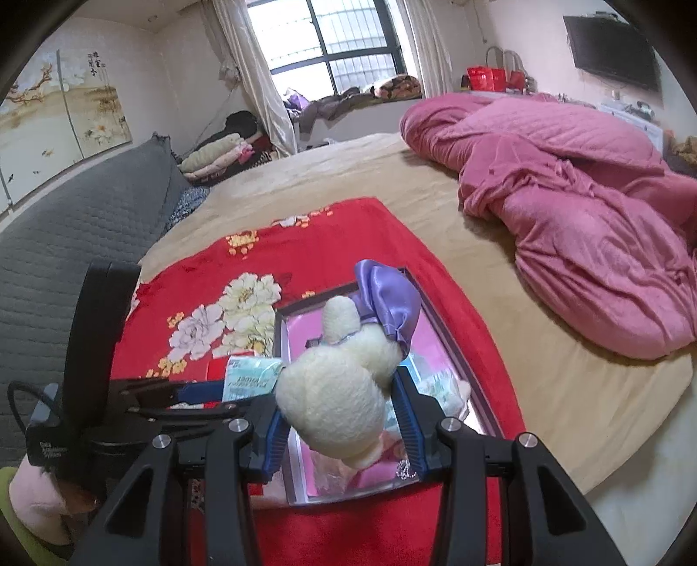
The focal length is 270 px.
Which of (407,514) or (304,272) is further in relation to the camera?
(304,272)

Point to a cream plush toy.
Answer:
[335, 392]

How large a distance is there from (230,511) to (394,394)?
7.8cm

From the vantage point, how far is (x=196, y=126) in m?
1.898

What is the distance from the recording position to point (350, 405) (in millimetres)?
91

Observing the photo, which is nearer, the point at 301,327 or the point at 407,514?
the point at 407,514

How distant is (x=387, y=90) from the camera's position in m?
2.129

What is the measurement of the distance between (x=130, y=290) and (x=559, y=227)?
1.522 ft

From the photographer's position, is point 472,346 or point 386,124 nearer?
point 472,346

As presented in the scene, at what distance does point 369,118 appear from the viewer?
7.699 feet

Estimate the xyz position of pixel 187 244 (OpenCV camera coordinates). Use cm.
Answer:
(-61.0, -22.9, 88.2)

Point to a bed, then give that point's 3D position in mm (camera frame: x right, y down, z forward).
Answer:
(501, 261), at (286, -79, 429)

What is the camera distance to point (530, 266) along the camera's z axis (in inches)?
13.59

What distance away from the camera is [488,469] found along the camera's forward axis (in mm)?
62

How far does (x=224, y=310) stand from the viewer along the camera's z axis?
0.516 metres

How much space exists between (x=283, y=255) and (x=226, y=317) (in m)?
0.198

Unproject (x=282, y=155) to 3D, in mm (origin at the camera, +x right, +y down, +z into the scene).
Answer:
(-571, -1348, 2107)

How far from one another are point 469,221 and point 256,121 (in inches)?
96.73

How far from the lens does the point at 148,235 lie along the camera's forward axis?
1086mm
